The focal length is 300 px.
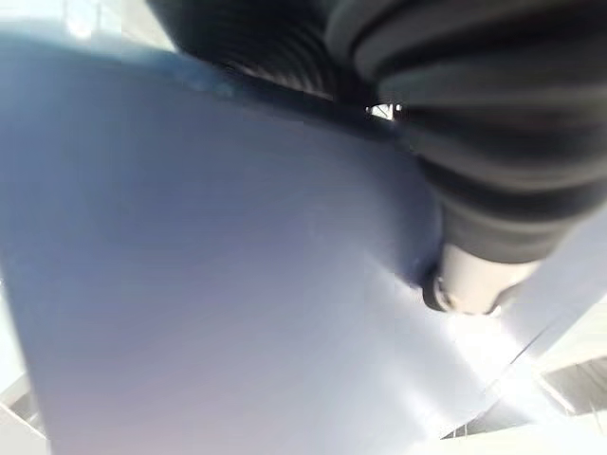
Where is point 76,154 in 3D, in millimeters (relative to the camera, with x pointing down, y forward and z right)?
(-18, 58, -46)

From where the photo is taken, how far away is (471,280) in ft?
0.289

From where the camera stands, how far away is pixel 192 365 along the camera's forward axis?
95 mm

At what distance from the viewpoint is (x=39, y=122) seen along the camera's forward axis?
54 mm

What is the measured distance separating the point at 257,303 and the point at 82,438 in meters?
0.072

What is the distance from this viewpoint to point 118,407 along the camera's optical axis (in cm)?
9.3

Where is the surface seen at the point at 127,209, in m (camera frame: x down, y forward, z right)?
(-0.008, 0.066, -0.041)

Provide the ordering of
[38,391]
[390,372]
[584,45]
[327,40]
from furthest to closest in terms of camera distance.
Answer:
[390,372] > [38,391] > [327,40] > [584,45]

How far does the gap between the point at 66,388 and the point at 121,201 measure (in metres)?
0.061

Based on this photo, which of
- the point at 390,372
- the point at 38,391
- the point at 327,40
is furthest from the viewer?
the point at 390,372

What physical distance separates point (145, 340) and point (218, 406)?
43mm

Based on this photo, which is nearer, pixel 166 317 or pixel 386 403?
pixel 166 317

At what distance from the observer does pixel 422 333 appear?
133 millimetres

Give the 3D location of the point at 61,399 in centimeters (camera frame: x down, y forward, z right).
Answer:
(4.5, 8.6, -7.2)

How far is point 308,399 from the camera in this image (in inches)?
5.00

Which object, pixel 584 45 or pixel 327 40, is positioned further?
pixel 327 40

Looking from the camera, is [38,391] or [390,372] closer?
[38,391]

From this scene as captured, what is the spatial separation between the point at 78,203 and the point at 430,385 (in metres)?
0.172

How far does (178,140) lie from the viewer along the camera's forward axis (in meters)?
0.063

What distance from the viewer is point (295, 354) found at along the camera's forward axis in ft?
0.365

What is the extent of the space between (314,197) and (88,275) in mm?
58

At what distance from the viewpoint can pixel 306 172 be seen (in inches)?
3.01

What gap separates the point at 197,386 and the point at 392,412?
109 mm
